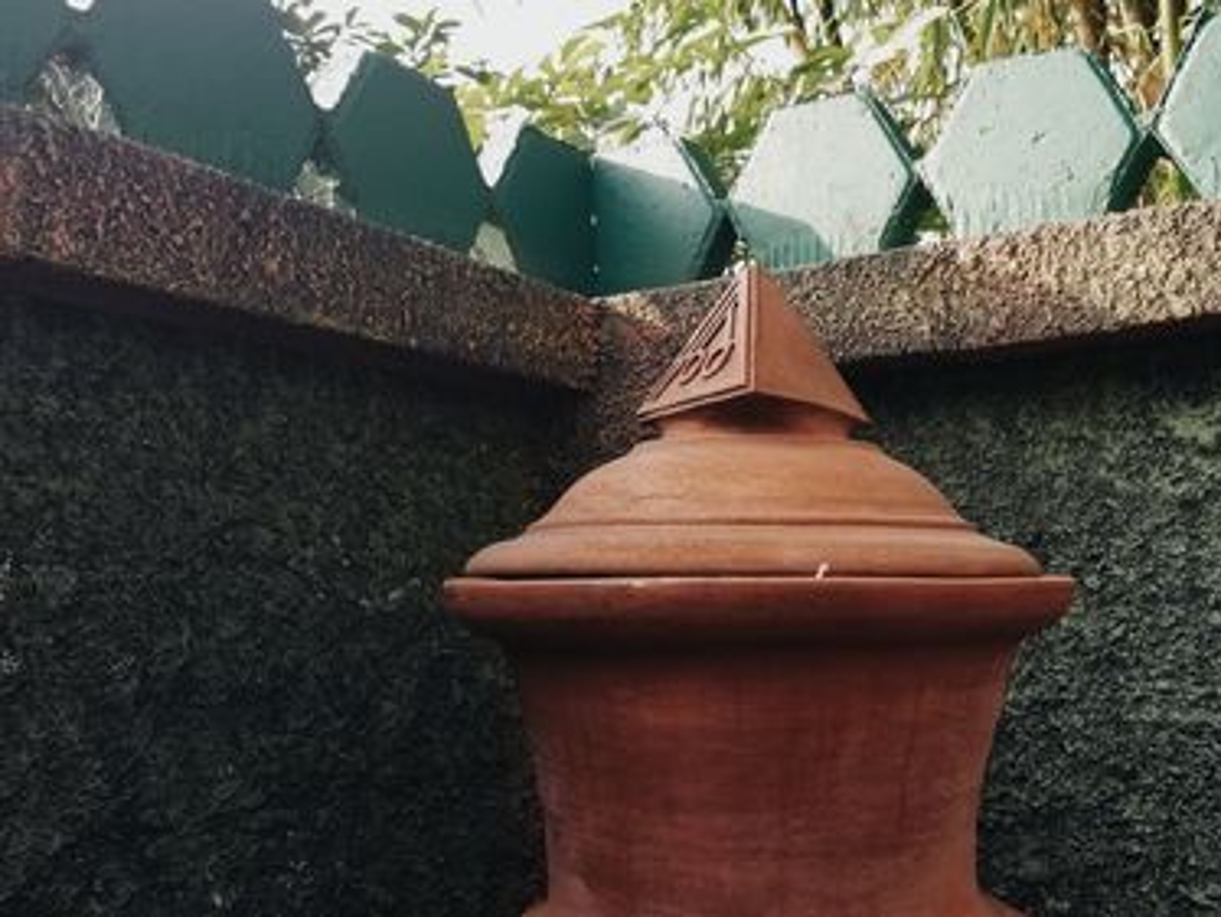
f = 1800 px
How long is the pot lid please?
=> 30.2 cm
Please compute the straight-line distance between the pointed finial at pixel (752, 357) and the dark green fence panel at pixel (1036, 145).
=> 41.5 cm
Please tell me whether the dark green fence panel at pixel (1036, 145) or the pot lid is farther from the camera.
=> the dark green fence panel
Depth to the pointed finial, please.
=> 100.5 cm
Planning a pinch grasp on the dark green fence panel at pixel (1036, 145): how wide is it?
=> 15.6 cm
